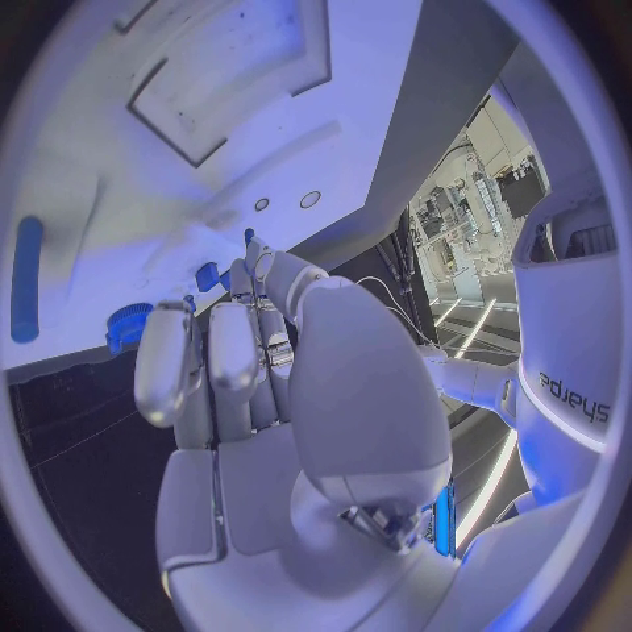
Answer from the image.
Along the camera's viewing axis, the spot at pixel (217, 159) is 7.6 centimeters out.
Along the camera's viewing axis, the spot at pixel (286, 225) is 18.4 centimeters out.
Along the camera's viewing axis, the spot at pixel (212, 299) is 27.4 centimeters out.
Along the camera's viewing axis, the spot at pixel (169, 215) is 8.6 centimeters out.
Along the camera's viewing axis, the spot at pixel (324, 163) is 12.2 centimeters out.
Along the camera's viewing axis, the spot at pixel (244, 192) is 10.9 centimeters out.
